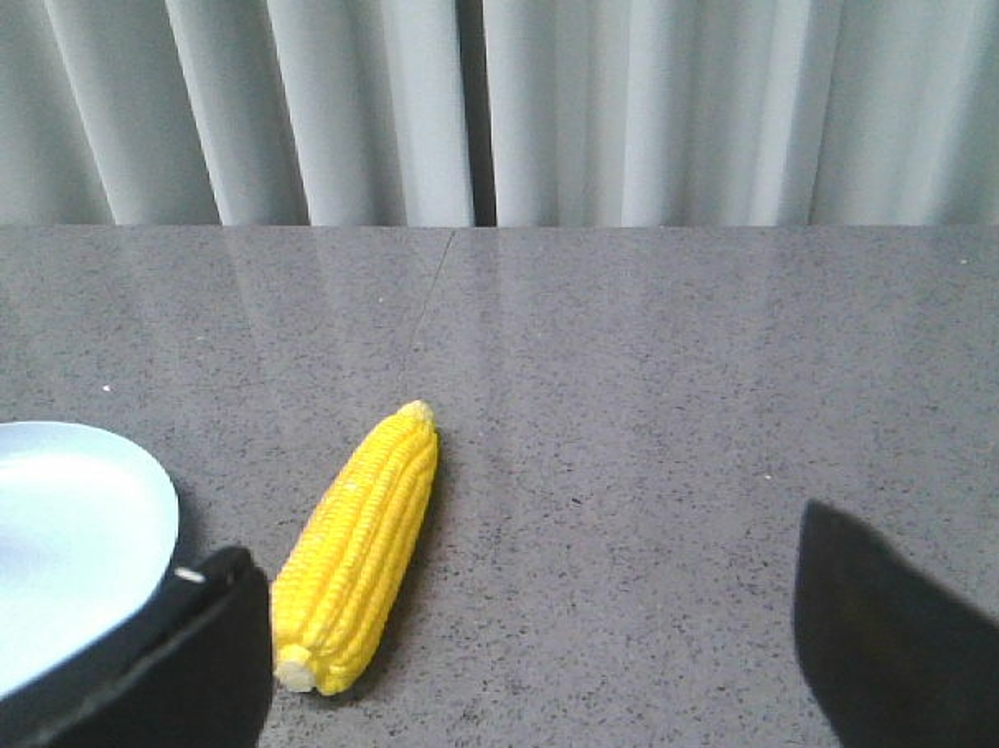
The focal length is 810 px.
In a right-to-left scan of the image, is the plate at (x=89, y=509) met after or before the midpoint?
after

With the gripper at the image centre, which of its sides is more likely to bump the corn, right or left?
left

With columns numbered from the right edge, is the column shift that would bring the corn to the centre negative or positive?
negative

